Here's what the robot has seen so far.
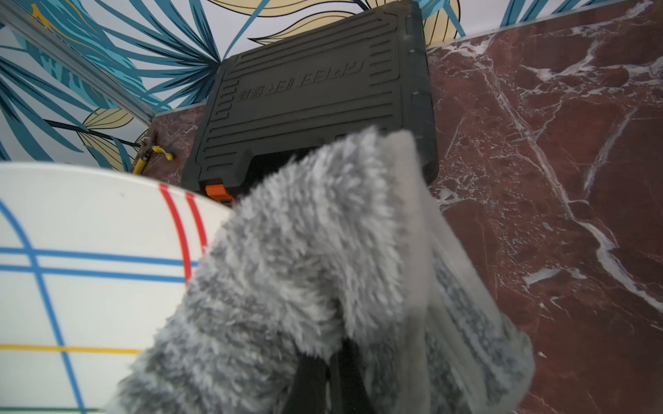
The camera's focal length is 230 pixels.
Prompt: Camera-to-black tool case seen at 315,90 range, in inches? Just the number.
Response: 13.0

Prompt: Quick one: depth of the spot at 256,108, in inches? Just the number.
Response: 14.1

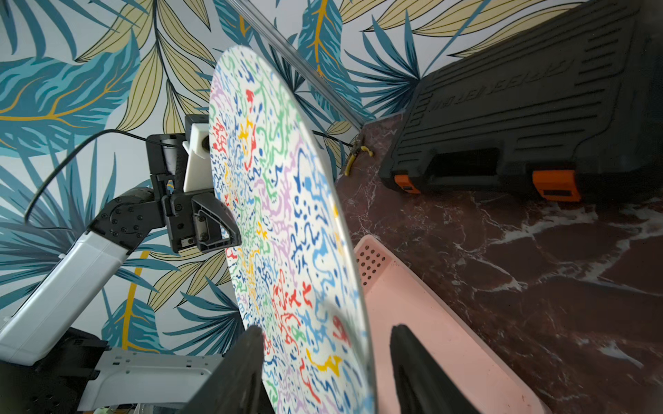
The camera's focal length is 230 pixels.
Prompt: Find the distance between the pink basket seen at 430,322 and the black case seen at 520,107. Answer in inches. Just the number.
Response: 12.5

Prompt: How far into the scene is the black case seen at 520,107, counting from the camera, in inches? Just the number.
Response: 12.9

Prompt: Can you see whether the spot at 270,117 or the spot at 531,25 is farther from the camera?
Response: spot at 531,25

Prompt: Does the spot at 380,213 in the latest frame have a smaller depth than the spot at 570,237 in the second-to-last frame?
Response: No.

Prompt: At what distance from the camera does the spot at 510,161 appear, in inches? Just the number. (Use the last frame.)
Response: 11.9

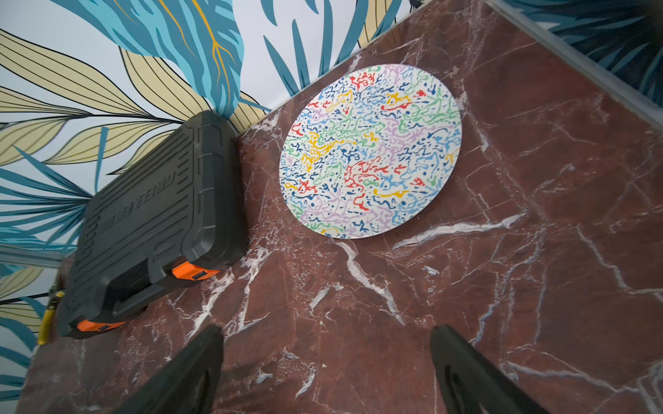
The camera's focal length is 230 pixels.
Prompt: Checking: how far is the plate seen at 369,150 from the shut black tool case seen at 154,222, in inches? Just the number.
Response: 13.7

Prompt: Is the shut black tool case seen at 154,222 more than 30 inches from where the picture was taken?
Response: No.

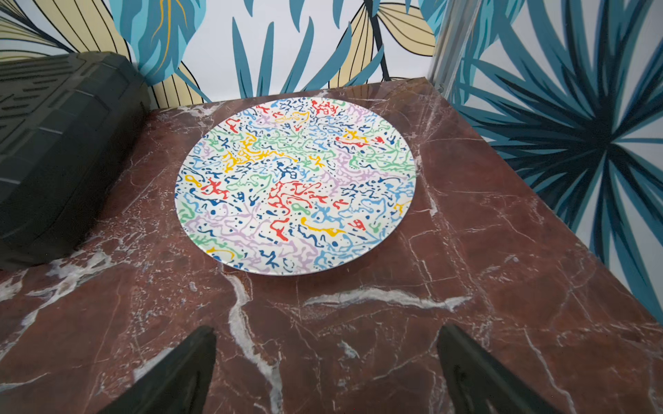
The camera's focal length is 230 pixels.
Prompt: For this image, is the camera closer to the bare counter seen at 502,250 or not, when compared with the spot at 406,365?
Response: No.

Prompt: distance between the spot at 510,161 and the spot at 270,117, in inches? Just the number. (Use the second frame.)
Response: 12.8

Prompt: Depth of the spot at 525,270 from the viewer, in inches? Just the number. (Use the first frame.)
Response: 9.4

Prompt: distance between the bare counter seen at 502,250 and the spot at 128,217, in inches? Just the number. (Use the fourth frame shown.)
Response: 14.4

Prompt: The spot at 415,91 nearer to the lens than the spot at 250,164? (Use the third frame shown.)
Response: Yes.

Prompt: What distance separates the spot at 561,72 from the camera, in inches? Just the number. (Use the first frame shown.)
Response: 11.8

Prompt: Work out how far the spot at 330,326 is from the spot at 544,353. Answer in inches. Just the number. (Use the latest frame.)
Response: 5.8

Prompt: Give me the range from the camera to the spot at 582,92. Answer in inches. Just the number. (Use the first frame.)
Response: 11.2

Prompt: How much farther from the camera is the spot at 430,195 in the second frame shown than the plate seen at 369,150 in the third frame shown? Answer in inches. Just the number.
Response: 5.8

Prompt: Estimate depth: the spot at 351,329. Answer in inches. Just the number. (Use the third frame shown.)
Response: 10.3

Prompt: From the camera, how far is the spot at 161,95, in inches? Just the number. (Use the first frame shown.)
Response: 23.5

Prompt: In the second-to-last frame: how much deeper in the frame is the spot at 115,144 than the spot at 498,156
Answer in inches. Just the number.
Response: 8.4

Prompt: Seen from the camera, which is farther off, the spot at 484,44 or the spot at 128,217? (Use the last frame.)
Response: spot at 484,44

